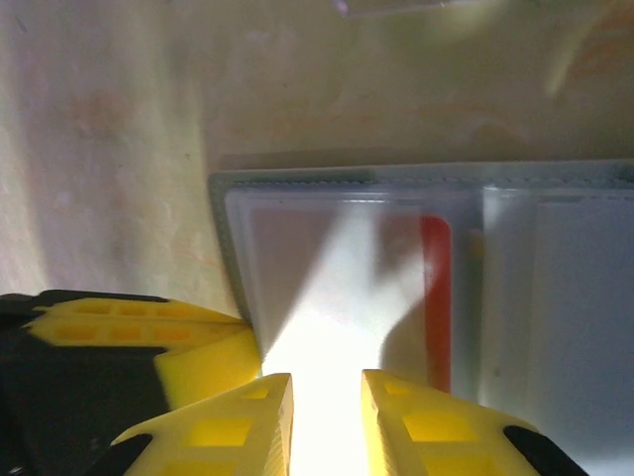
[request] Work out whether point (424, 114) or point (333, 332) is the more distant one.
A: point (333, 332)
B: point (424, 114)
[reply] A: point (333, 332)
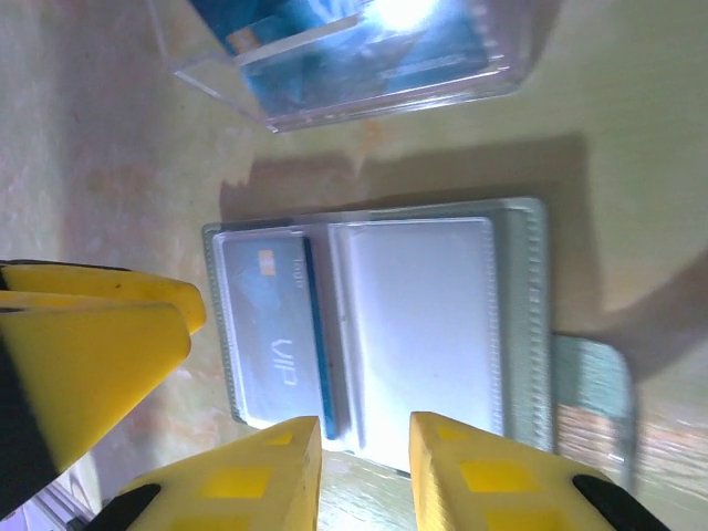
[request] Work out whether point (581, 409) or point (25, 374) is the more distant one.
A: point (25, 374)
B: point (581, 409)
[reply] B: point (581, 409)
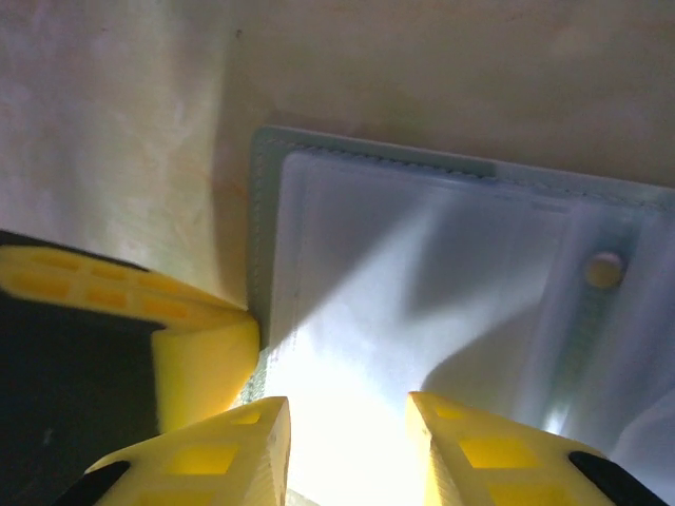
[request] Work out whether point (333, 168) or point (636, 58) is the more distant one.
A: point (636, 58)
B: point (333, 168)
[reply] B: point (333, 168)
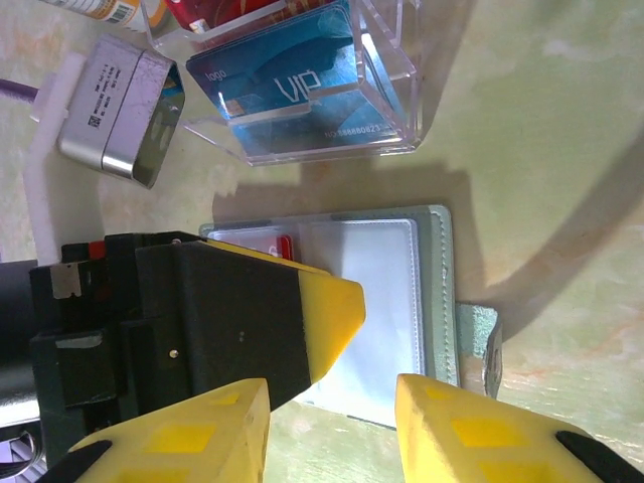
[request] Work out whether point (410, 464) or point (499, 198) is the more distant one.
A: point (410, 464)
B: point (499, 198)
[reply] B: point (499, 198)
